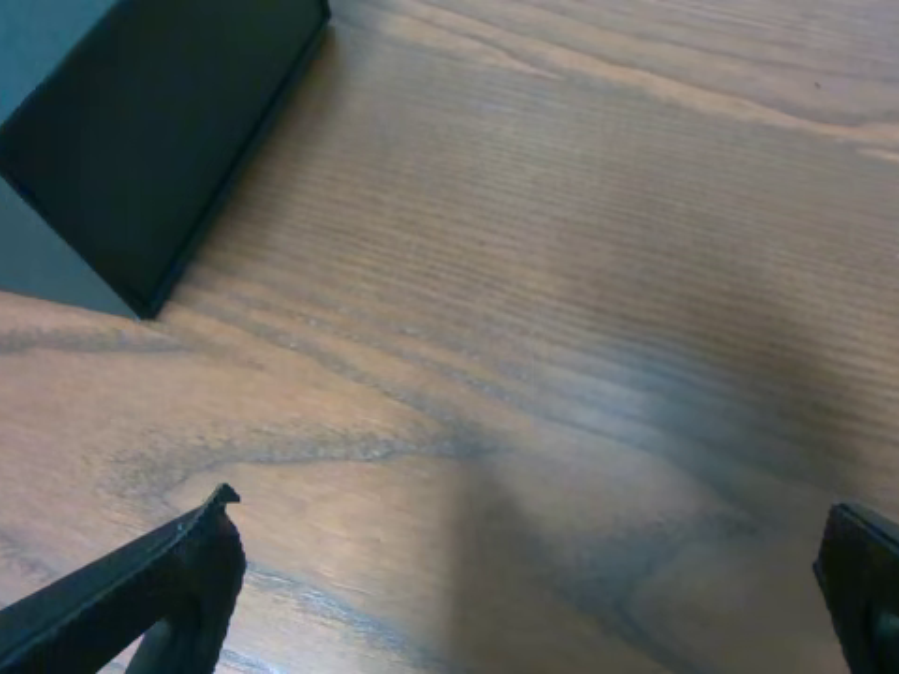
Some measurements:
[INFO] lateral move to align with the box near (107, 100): Left: 12cm.
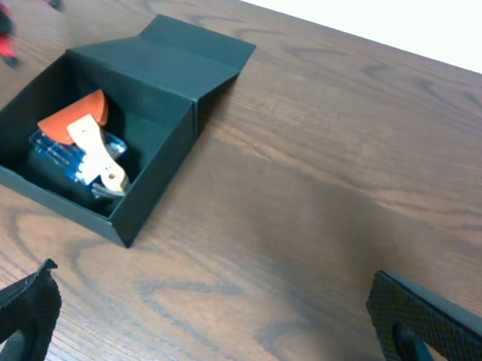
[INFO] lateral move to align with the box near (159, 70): Left: 8cm.
